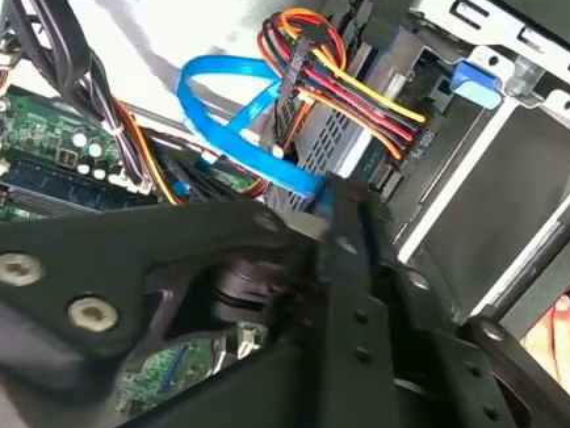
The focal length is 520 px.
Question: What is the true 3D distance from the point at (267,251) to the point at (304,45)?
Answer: 8.9 cm.

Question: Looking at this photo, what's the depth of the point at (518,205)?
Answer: 24.0 cm.

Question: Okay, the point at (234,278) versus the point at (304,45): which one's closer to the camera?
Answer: The point at (234,278).

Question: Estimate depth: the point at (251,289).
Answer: 11.0 cm.

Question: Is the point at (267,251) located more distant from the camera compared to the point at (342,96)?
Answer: Nope.

